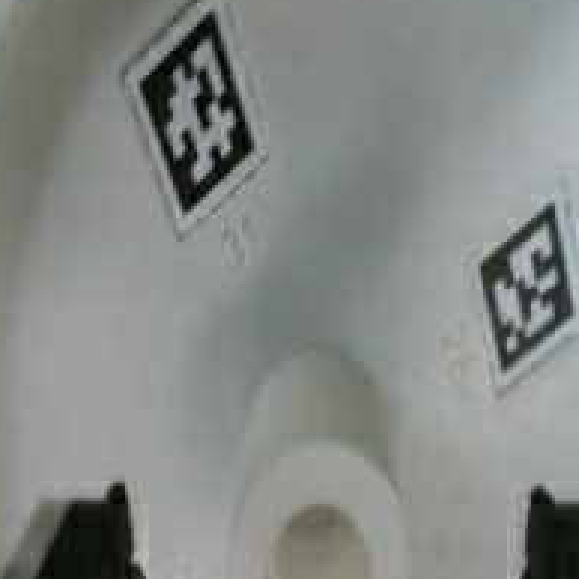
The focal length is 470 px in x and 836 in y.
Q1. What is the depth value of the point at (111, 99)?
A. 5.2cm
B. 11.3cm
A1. B. 11.3cm

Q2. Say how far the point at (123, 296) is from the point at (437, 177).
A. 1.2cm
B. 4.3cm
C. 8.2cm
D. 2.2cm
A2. C. 8.2cm

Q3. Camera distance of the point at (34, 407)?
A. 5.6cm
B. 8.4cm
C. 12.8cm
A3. C. 12.8cm

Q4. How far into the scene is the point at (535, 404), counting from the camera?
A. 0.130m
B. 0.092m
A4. A. 0.130m

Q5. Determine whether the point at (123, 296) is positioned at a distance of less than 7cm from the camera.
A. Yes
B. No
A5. B. No

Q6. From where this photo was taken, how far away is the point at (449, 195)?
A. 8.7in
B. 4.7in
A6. B. 4.7in

